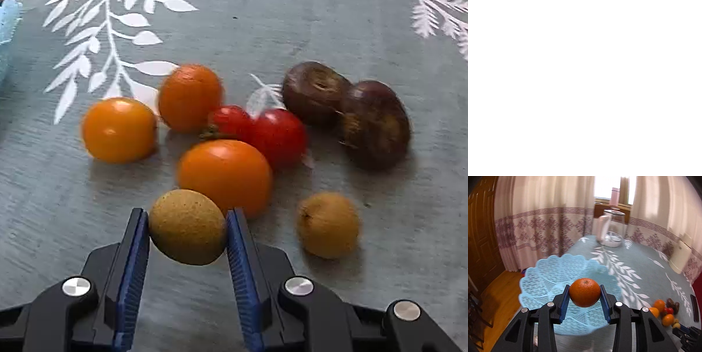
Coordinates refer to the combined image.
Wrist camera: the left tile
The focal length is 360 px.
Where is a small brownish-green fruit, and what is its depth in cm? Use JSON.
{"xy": [187, 234], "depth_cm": 11.2}
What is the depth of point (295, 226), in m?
0.15
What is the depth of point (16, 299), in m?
0.16
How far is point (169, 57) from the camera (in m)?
0.27
